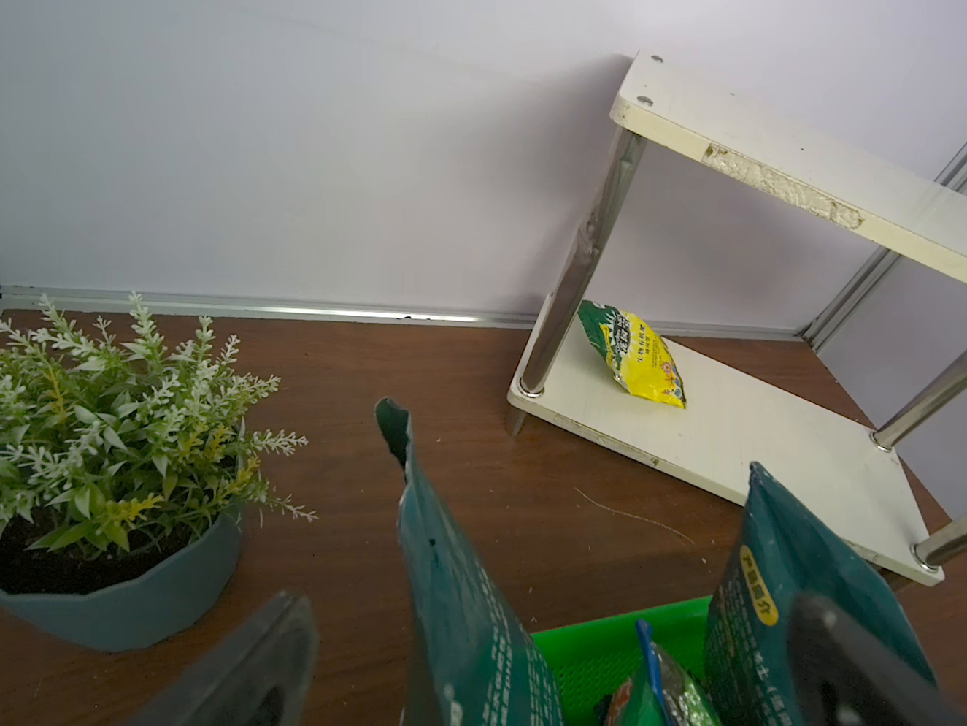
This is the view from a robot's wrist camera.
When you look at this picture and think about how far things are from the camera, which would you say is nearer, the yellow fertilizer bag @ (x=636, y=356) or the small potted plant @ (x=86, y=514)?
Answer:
the small potted plant
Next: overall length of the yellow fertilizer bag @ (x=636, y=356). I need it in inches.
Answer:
5.2 in
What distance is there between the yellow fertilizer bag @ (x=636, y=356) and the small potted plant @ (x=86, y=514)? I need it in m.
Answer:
0.456 m
